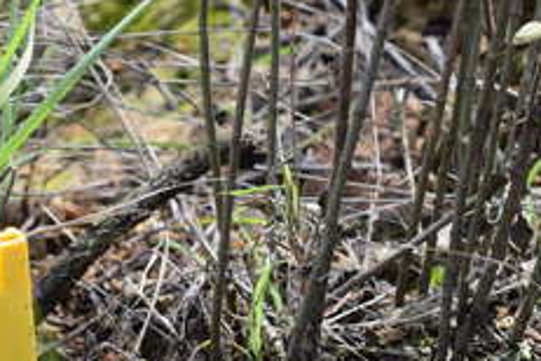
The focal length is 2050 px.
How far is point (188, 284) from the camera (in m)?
0.93
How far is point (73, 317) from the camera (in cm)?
95.9
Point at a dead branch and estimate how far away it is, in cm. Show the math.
Location: (127, 221)
Edge pixels: (36, 296), (244, 137)
Size in the image = √((244 − 36)² + (296 − 137)²) = 262 px
Physical size ≈ 11.4 cm
Depth = focal length × physical size ÷ size in the image = 2050 × 11.4 ÷ 262 = 89.2 cm
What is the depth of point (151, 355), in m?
0.91
